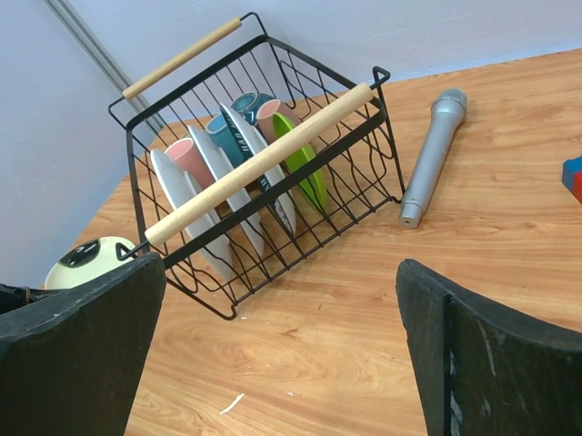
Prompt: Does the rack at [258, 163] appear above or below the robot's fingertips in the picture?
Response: Above.

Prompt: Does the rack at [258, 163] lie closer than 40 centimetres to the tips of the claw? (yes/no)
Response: Yes.

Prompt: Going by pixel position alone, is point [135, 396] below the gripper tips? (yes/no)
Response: Yes.

